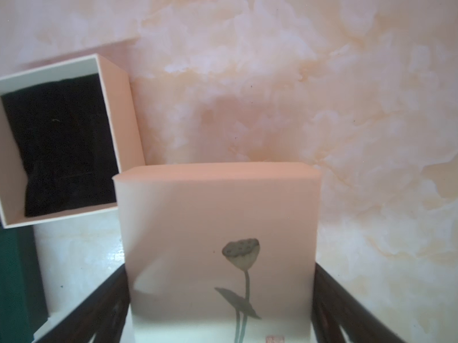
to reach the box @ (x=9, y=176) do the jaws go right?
No
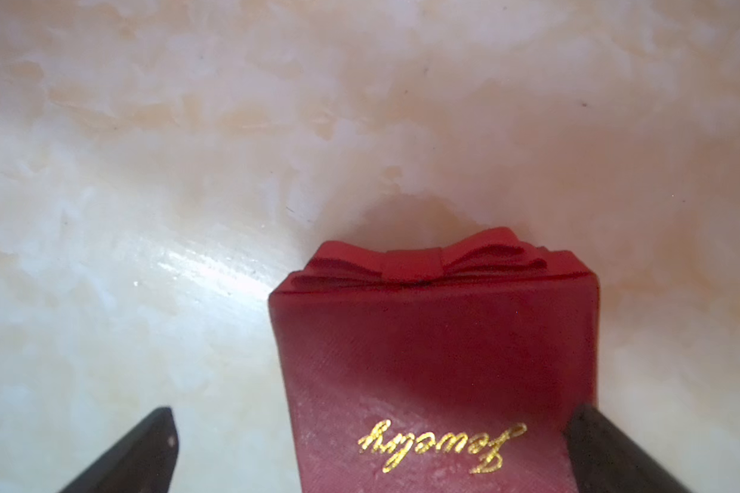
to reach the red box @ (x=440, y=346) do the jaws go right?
Yes
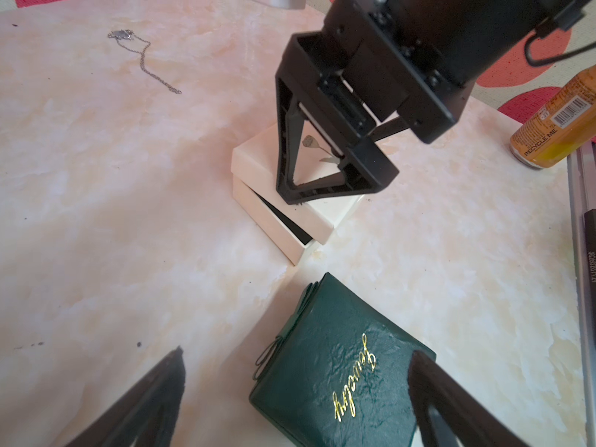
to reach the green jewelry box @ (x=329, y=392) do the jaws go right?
Yes
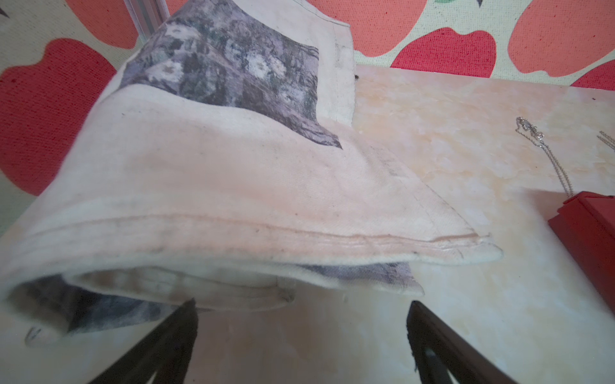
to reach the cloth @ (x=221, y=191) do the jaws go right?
No
